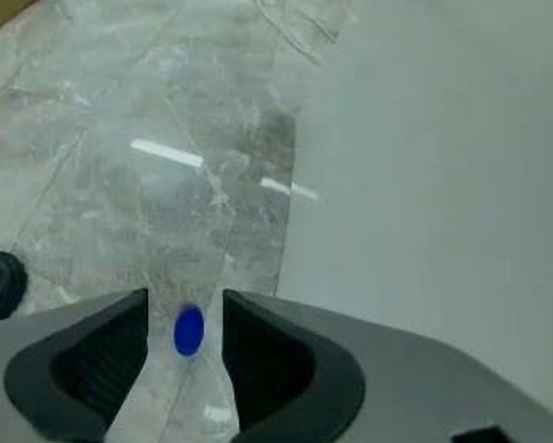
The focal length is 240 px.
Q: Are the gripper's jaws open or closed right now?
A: They are open.
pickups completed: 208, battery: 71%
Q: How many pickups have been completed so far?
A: 208 pickups
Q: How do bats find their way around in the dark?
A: Many bats use echolocation, making calls and listening for the echoes.
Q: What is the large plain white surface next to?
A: It is next to the grey, marble-look tiled floor.
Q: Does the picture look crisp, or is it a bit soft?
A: It looks a bit soft and lacking in fine detail.
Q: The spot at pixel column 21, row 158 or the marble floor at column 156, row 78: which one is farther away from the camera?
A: marble floor at column 156, row 78
